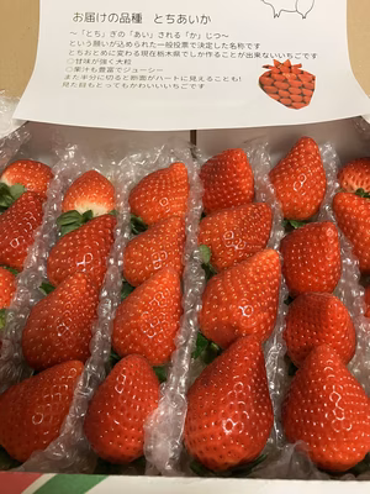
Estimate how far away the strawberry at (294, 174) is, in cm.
27.1
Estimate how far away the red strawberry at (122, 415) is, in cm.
20.2
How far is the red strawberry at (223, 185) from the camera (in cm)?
27.6
